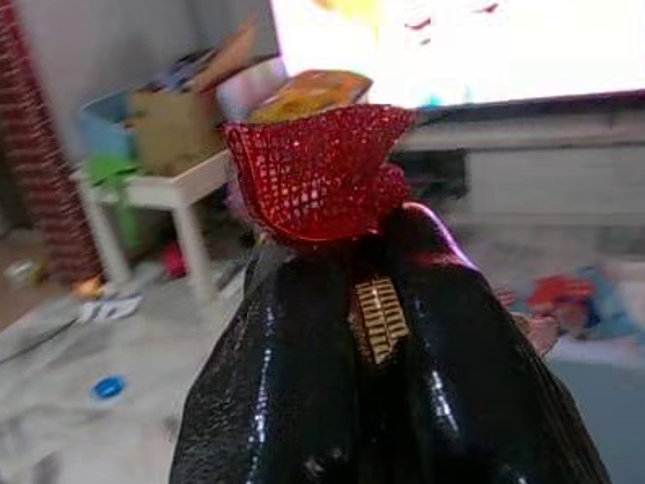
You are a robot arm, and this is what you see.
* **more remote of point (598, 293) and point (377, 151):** Point (598, 293)
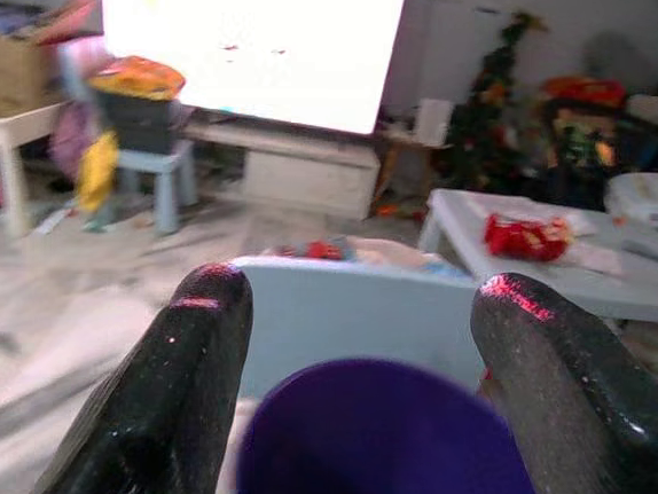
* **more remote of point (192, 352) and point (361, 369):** Point (361, 369)
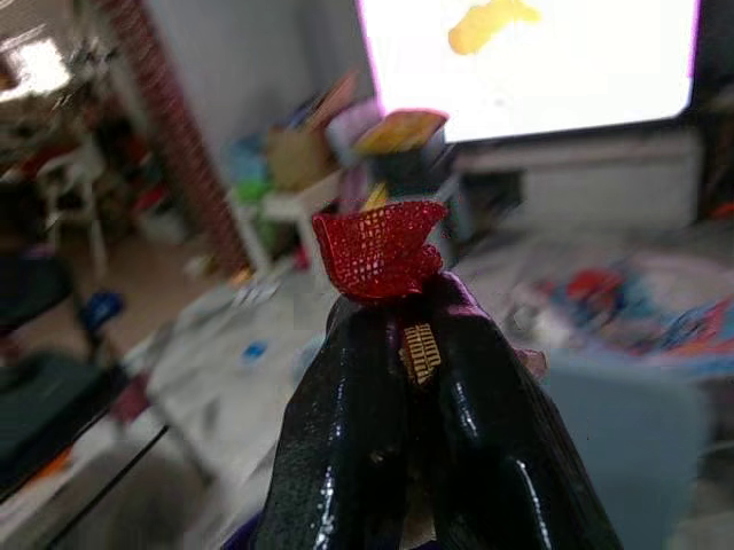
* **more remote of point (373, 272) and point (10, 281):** Point (10, 281)
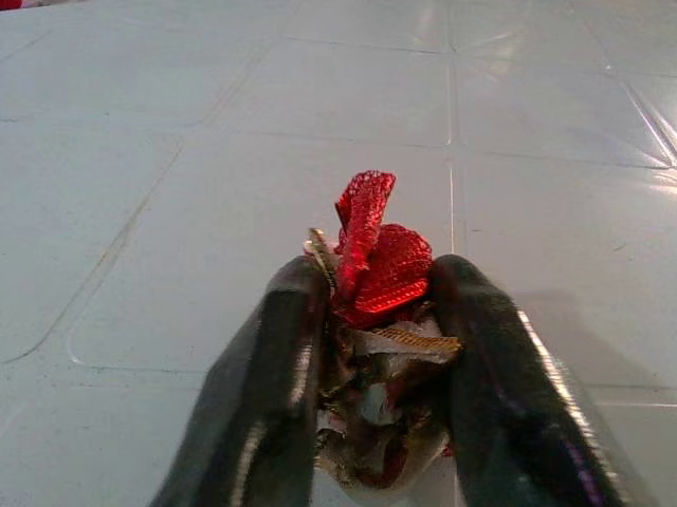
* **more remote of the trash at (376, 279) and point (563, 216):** Point (563, 216)
